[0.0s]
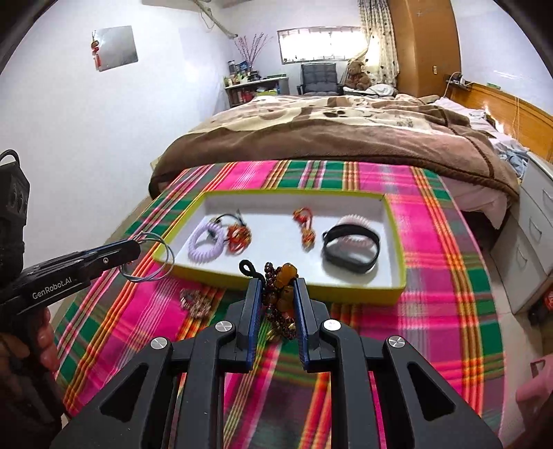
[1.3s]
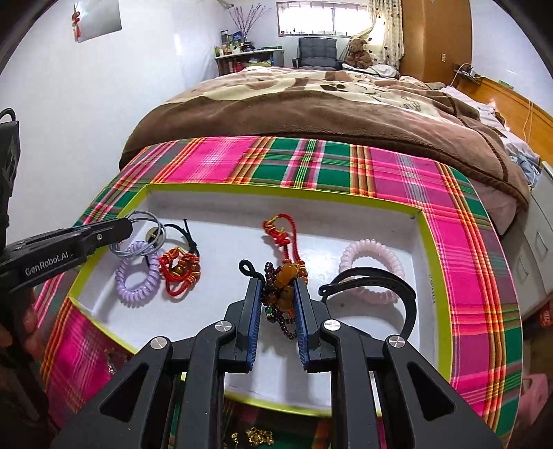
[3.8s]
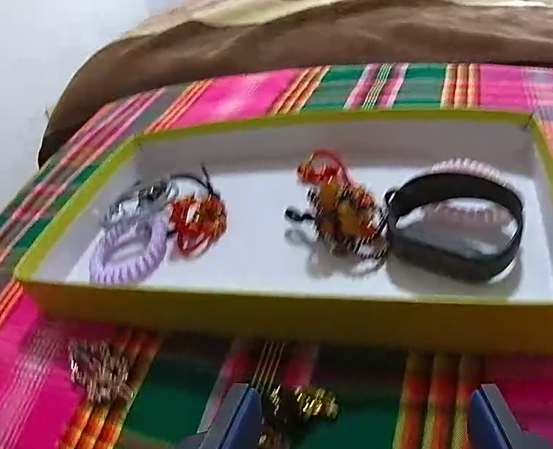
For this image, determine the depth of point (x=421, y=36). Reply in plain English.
It's 0.678 metres away.
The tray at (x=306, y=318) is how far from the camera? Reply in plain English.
About 0.169 metres from the camera.
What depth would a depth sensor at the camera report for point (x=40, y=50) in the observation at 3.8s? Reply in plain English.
Roughly 1.499 metres from the viewpoint.
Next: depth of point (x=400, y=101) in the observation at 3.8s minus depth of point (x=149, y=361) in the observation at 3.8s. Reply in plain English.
Looks like 0.144 metres.
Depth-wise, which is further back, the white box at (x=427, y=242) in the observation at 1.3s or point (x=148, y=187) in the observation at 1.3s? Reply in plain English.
Point (x=148, y=187) in the observation at 1.3s, by depth.
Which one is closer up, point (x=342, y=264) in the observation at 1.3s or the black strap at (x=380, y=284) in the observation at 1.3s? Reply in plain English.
Going with the black strap at (x=380, y=284) in the observation at 1.3s.
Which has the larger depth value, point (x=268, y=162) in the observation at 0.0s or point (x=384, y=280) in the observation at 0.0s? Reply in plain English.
Farther: point (x=268, y=162) in the observation at 0.0s
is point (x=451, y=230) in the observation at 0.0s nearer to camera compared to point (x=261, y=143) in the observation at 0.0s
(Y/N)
Y.
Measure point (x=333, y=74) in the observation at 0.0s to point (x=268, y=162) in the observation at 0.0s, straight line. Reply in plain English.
~2.539 metres
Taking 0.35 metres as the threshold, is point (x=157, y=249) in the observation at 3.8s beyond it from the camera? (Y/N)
N.
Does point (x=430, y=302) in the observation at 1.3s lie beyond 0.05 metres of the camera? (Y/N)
Y.
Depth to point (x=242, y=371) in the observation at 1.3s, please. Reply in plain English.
It's 0.062 metres away.
